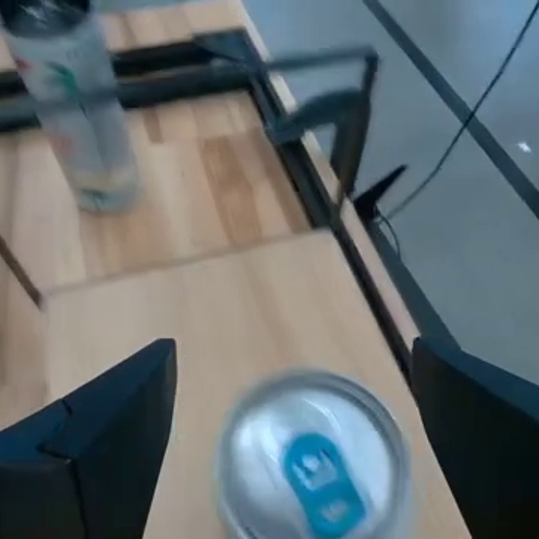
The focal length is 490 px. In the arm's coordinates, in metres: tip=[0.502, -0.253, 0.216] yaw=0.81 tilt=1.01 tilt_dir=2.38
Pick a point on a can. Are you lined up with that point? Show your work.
Can: pixel (313, 452)
Spot straight below the gripper: (291, 409)
Gap right in the image: about 0.005 m
Gap up in the image: about -0.011 m
Image right, in the arm's axes = (cos(yaw), sin(yaw)) = (cos(0.81), sin(0.81)) = (0.689, 0.724)
Image up, in the arm's axes = (-sin(yaw), cos(yaw)) = (-0.724, 0.689)
Move = gap right * image right + gap up * image up = 0.005 * (0.689, 0.724) + (-0.011) * (-0.724, 0.689) = (0.011, -0.004) m
Goal = tip + move = (0.502, -0.253) + (0.011, -0.004) = (0.513, -0.257) m
Length of the move = sqrt(0.011^2 + (-0.004)^2) = 0.012 m
Lined up (within 0.02 m)? 0.012 < 0.02, so yes
